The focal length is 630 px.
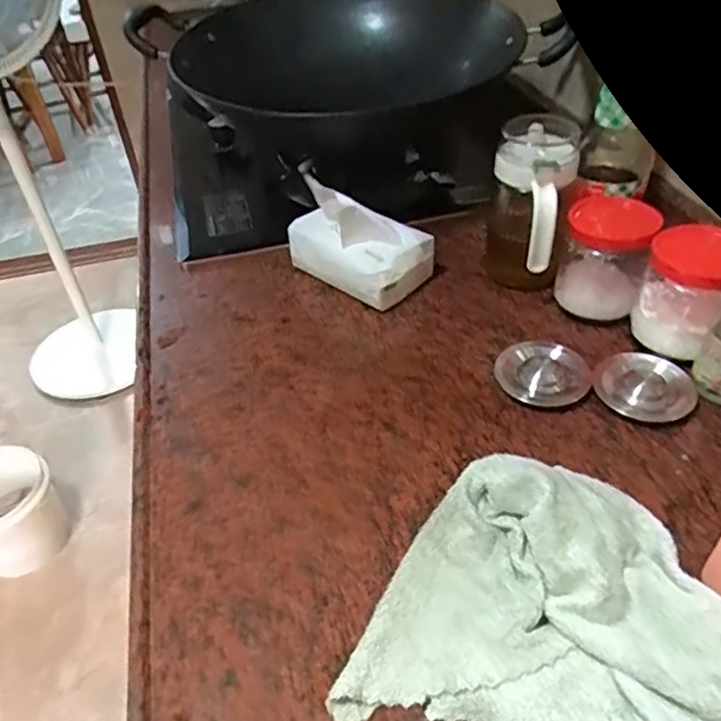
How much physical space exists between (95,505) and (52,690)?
409 millimetres

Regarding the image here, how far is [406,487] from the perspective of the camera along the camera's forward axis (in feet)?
1.661

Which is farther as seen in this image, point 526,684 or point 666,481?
point 666,481

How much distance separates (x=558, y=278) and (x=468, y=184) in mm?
316

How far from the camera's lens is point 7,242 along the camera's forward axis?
95.11 inches

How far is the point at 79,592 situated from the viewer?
1355 millimetres

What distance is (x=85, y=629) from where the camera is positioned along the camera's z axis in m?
1.227

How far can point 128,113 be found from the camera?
2.027 meters

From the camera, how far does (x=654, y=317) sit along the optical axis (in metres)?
0.583

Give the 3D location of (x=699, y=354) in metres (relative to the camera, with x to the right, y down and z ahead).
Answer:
(0.300, -0.005, 0.557)

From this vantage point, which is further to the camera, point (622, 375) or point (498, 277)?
point (498, 277)

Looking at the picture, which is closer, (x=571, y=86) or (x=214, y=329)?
(x=214, y=329)

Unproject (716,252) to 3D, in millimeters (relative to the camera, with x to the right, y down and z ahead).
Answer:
(312, -95, 551)

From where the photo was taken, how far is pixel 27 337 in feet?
6.803

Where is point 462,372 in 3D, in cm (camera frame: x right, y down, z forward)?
(9.7, 1.1, 60.1)

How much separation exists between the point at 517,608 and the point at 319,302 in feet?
1.337

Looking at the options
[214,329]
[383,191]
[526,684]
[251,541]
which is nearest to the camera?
[526,684]

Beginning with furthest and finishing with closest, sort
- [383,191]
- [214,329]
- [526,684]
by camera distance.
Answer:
[383,191] > [214,329] > [526,684]

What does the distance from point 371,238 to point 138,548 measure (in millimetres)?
370

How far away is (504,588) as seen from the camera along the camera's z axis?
413 millimetres

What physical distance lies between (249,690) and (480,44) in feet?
2.517

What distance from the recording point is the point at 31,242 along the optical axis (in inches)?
96.10

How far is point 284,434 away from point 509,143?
1.196ft
